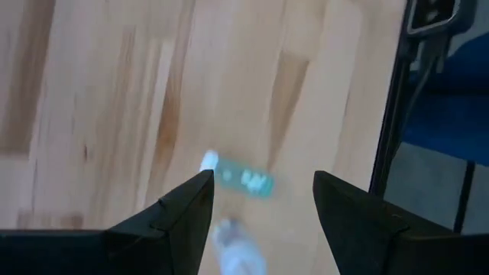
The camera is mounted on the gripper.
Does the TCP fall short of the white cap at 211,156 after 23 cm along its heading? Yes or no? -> no
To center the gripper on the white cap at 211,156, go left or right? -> left
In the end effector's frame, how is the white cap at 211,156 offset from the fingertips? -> left 4.2 cm, down 3.5 cm and forward 10.6 cm
